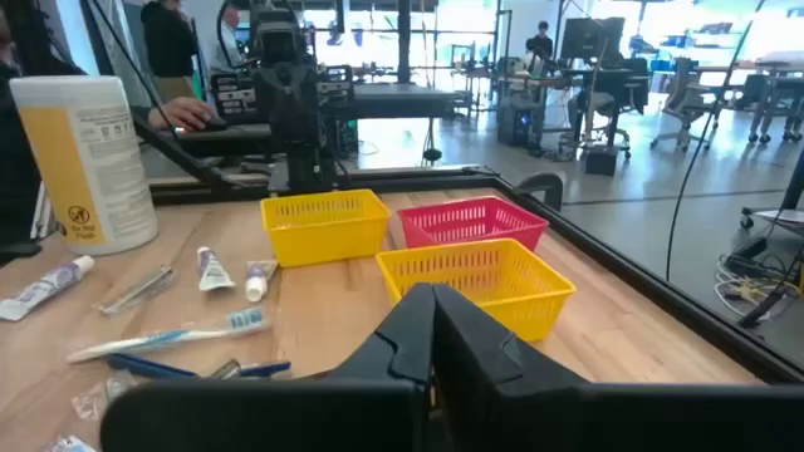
approach-axis distance from the fingertips to the white-and-blue toothbrush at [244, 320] (cm) = 22.3
TCP vertical move in camera frame for the white-and-blue toothbrush = down
the yellow basket at [504, 278] depth estimate (cm) = 43.8
lateral correction for the yellow basket at [504, 278] = right
the white-and-blue toothbrush lateral offset from jaws (cm) = 15.1 left
